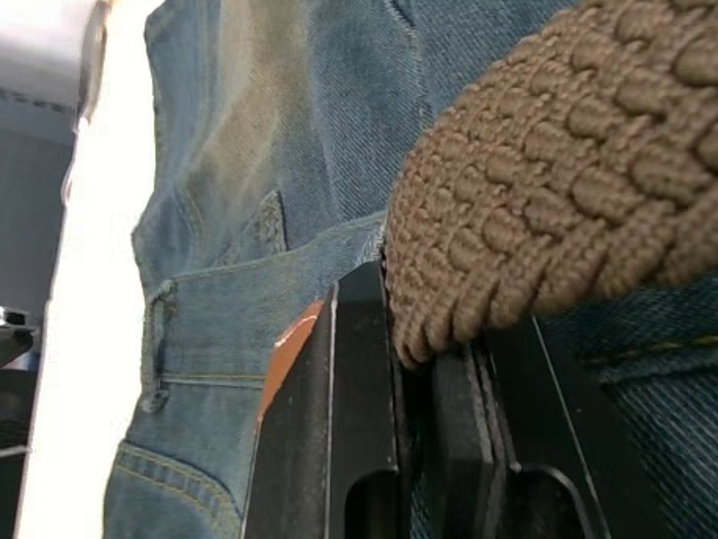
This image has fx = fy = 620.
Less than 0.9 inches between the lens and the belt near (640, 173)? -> no
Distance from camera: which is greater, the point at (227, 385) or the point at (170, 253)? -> point at (170, 253)
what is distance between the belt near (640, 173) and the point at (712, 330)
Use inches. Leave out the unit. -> 1.5
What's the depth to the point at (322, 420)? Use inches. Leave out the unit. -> 2.4
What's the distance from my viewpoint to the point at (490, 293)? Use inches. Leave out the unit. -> 2.3
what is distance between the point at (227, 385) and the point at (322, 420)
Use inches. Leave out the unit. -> 5.9
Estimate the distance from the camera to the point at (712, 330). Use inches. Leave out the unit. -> 3.1
